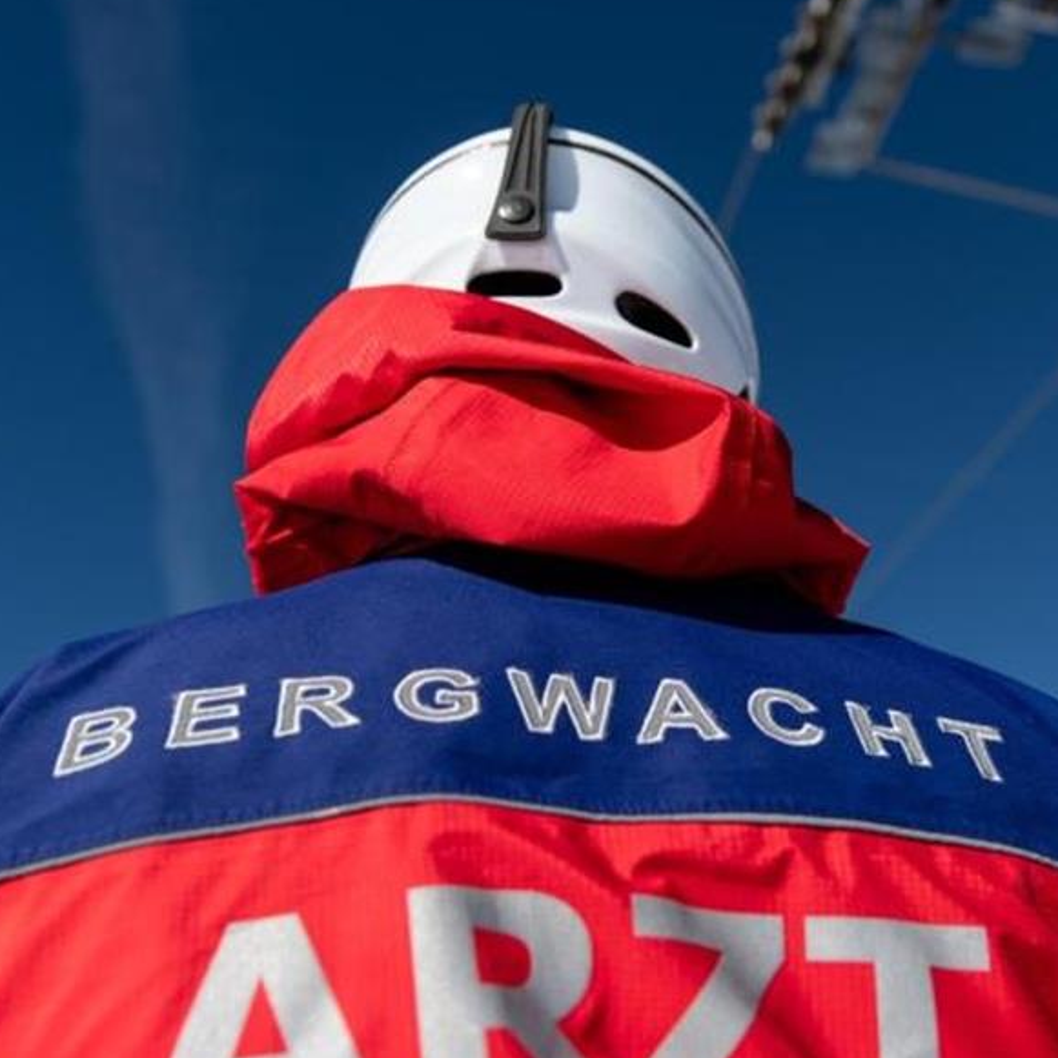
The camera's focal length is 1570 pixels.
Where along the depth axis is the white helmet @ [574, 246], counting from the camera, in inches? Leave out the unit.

34.2

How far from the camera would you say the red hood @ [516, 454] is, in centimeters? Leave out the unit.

63.6

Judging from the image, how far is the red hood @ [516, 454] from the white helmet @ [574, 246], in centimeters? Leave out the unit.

27.5

